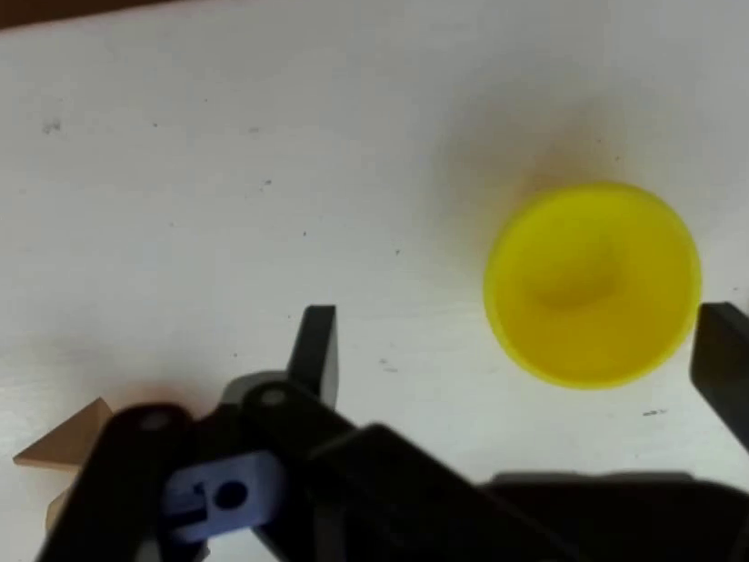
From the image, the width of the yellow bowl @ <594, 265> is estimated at 5.8 cm.
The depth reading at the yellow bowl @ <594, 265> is 20.7 cm.
